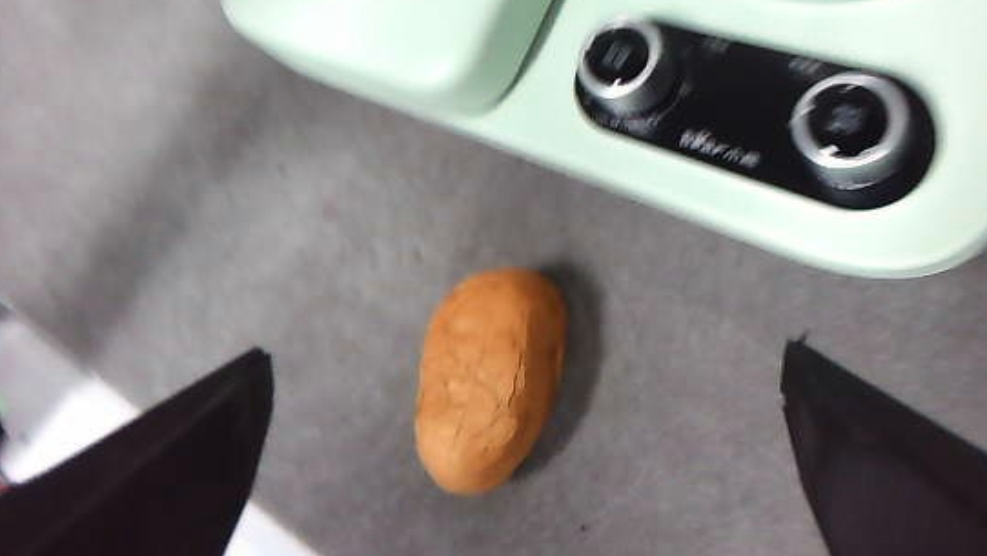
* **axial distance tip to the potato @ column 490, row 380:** 16.5 centimetres
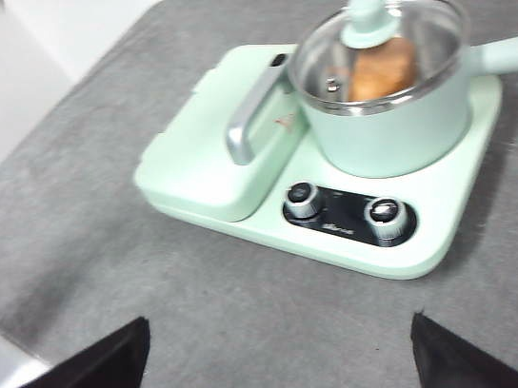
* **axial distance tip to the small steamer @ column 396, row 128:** 25.7 centimetres
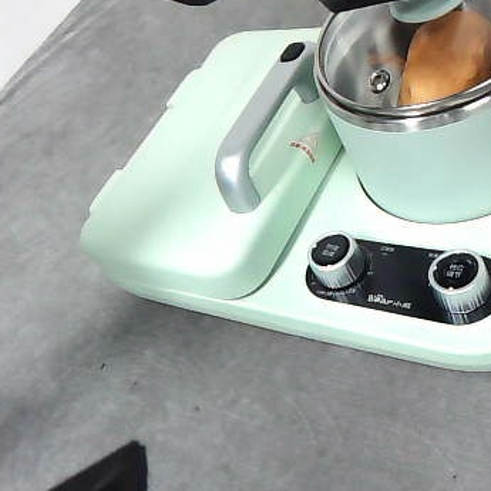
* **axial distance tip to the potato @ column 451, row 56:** 29.6 centimetres
